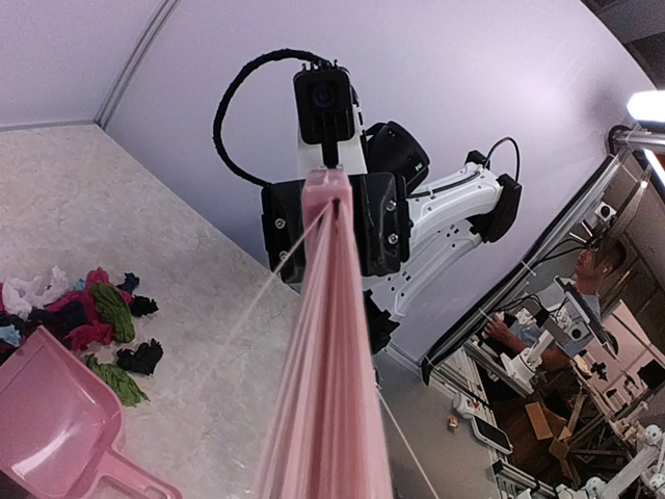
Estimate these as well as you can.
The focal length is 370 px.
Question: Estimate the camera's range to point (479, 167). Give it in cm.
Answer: Its depth is about 47.1 centimeters.

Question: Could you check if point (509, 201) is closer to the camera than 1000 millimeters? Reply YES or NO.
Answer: YES.

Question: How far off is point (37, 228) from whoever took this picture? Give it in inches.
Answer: Depth: 15.6 inches.

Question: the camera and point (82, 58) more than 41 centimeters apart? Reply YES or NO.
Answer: YES.

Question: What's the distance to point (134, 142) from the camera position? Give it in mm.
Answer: That's 796 millimeters.

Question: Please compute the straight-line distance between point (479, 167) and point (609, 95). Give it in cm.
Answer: ~50.1 centimeters

